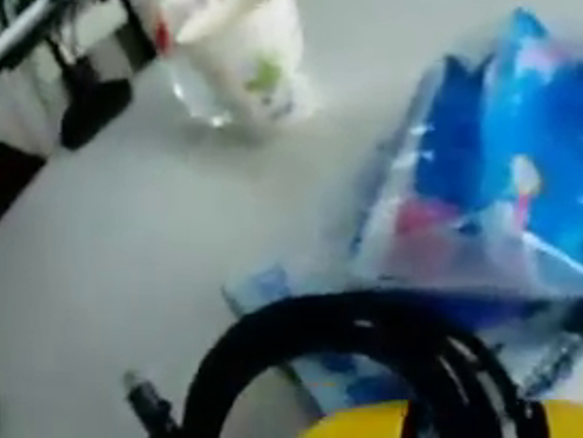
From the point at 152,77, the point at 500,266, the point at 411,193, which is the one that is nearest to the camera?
the point at 500,266

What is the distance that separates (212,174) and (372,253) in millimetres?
152

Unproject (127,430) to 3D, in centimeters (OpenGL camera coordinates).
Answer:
(-8.3, -9.2, -18.2)

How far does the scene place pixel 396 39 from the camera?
0.998 ft

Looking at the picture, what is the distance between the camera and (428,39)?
0.945ft

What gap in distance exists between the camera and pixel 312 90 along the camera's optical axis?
298mm

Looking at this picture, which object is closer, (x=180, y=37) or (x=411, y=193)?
(x=411, y=193)

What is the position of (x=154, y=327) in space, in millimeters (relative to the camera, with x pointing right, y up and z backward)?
(-71, -52, -215)

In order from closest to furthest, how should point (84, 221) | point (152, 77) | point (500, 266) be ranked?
point (500, 266), point (84, 221), point (152, 77)

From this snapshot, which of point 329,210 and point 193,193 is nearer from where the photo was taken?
point 329,210

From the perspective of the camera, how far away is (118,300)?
0.243 meters

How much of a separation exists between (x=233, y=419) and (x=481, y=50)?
0.648 feet

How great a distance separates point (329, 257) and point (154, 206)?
15.3 centimetres

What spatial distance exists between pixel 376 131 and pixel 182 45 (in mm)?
119

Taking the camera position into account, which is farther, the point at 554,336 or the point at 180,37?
the point at 180,37

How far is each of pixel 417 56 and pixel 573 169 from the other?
165mm

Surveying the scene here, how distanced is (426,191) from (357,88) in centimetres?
13.6

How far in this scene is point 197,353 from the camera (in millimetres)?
192

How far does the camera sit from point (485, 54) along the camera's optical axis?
18.9cm

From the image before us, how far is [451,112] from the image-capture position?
181 millimetres

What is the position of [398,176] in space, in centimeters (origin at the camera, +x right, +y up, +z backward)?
(4.3, 1.7, -18.0)

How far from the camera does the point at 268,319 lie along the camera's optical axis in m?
0.132

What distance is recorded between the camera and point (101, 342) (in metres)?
0.227
